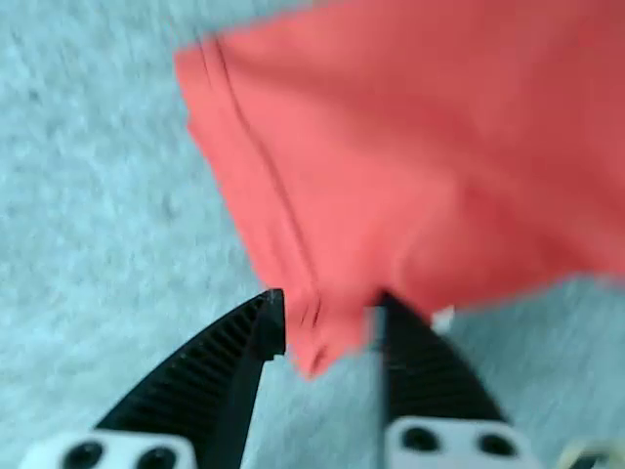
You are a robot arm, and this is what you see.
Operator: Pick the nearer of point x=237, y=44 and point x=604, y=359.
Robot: Point x=237, y=44.
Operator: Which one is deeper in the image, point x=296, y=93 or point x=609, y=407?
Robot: Point x=609, y=407.
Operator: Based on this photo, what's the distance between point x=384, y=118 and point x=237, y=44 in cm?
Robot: 6.5cm.
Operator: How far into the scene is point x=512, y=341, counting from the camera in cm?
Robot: 22.5cm.
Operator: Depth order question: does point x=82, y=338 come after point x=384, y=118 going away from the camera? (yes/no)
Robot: Yes.
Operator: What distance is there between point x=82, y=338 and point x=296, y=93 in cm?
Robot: 16.0cm.
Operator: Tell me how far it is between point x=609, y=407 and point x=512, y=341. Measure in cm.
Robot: 7.4cm.
